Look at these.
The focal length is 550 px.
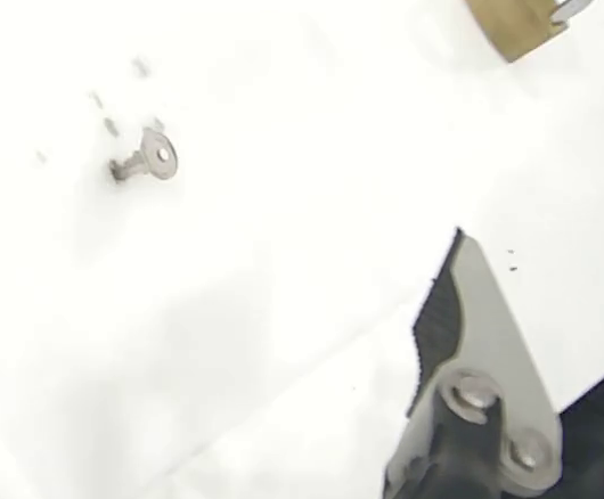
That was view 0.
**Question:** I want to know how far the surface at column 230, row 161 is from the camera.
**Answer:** About 22.9 centimetres.

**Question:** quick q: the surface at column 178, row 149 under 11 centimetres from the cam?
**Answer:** no

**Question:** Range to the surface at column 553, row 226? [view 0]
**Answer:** Somewhere near 26.8 centimetres.

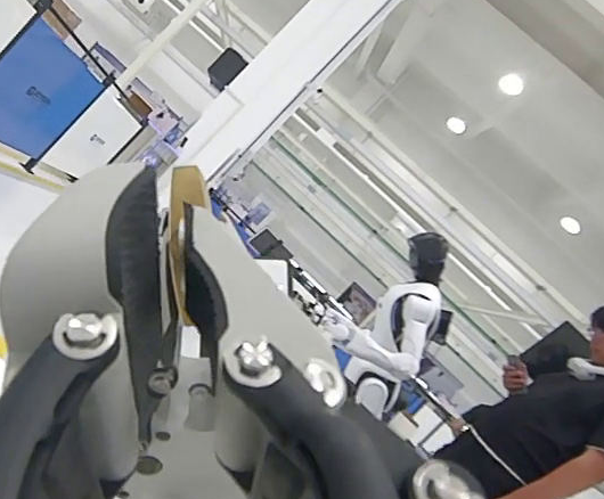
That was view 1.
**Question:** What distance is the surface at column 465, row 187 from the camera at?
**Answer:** Depth: 675.9 centimetres.

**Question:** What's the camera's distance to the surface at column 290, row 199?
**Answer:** It's 646.4 centimetres away.

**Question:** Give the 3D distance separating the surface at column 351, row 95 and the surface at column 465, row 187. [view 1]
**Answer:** Straight line: 171.2 centimetres.

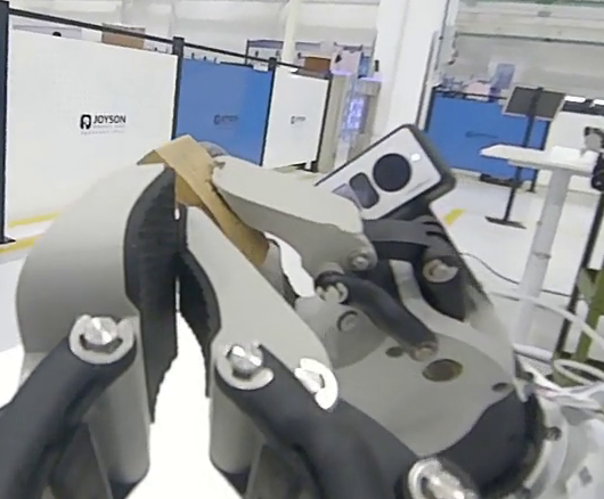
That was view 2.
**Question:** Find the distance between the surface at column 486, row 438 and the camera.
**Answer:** Approximately 20.4 centimetres.

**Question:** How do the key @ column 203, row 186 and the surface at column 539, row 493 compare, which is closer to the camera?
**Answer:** The key @ column 203, row 186 is closest.

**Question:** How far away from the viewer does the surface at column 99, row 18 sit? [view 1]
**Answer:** About 616.9 centimetres.

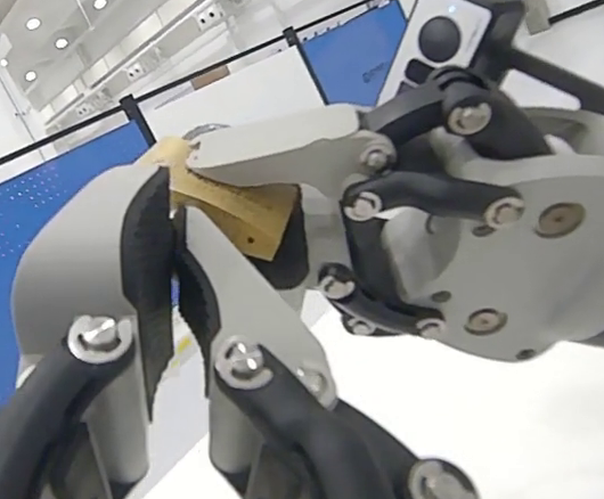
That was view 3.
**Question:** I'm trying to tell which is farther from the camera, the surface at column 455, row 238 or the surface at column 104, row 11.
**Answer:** My answer is the surface at column 104, row 11.

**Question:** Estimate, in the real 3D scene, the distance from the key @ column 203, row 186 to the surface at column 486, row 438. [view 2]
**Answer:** It comes to 13.3 centimetres.

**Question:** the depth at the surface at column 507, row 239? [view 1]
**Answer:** Looks like 680.0 centimetres.

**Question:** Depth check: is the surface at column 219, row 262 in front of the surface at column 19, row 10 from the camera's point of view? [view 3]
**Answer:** yes

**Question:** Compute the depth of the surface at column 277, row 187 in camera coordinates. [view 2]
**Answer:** About 16.1 centimetres from the camera.

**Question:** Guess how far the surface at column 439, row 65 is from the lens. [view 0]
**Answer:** Its depth is about 25.6 centimetres.

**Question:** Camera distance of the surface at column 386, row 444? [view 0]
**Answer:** Estimated at 24.3 centimetres.

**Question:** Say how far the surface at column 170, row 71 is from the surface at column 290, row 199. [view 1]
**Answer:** Approximately 213.5 centimetres.

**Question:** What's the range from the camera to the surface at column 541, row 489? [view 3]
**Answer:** The depth is 40.4 centimetres.

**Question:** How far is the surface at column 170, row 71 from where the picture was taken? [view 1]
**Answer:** 636.2 centimetres, roughly.

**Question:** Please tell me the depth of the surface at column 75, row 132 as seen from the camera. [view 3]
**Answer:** Roughly 230.6 centimetres.

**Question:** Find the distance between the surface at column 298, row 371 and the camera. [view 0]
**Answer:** Around 23.3 centimetres.

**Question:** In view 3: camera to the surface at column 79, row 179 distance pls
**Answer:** 228.6 centimetres.

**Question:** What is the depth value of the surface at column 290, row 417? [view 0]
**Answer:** About 23.2 centimetres.

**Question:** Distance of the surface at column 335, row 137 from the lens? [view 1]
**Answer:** Close to 655.8 centimetres.

